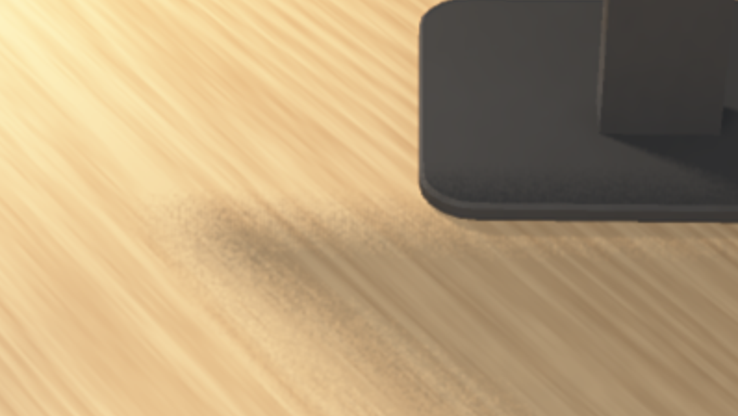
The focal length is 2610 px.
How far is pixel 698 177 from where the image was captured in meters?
1.171

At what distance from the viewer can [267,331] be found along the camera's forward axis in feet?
3.615

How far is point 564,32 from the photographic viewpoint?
1263 mm

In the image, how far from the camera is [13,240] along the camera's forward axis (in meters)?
1.150

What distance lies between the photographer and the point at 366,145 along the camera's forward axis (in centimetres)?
120.7

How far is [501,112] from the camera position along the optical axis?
3.971 ft

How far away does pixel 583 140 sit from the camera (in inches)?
46.99
